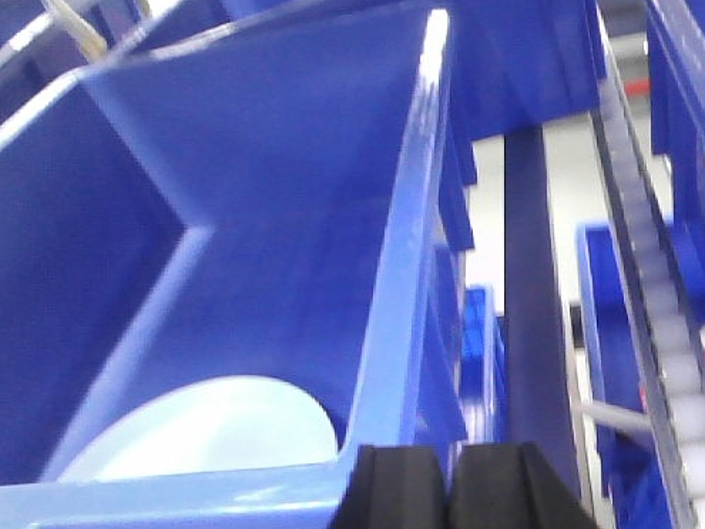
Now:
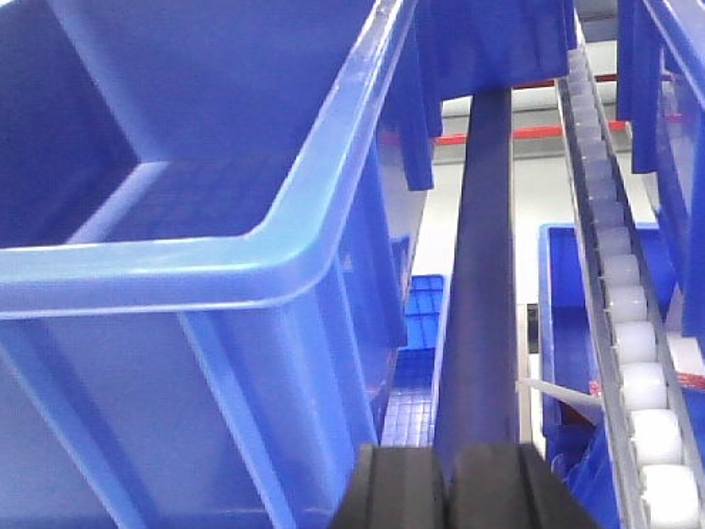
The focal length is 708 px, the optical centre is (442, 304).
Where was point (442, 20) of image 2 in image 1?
[469, 68]
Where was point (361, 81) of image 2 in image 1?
[413, 232]
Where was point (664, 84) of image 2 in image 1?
[704, 156]
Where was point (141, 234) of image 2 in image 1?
[200, 317]
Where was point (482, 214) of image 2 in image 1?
[527, 281]
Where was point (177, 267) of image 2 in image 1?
[273, 505]
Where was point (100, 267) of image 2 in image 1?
[202, 503]
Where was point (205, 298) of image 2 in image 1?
[300, 528]
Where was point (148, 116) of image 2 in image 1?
[191, 185]
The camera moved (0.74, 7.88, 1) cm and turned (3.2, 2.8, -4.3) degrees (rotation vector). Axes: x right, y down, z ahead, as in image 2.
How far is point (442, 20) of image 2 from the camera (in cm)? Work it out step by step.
Match in image 1: (469, 68)
Lens distortion: small
Without the rotation = (469, 68) rotated by (-3.2, -2.8, 4.3) degrees = (450, 113)
Disparity in y = 113 - 20 = 93 px
Pixels from centre = 113 - 304 = -191 px
Depth = (focal length × move down - pixels from centre × move ahead) / disparity = (708 × 7.88 - (-191) × 1) / 93 = (5579.04 - (-191)) / 93 = 5770.04 / 93 = 62.0 cm
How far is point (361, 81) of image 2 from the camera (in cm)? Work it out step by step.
Match in image 1: (413, 232)
Lens distortion: small
Without the rotation = (413, 232) rotated by (-3.2, -2.8, 4.3) degrees = (382, 268)
Disparity in y = 268 - 81 = 187 px
Pixels from centre = 268 - 304 = -36 px
Depth = (focal length × move down - pixels from centre × move ahead) / disparity = (708 × 7.88 - (-36) × 1) / 187 = (5579.04 - (-36)) / 187 = 5615.04 / 187 = 30.0 cm
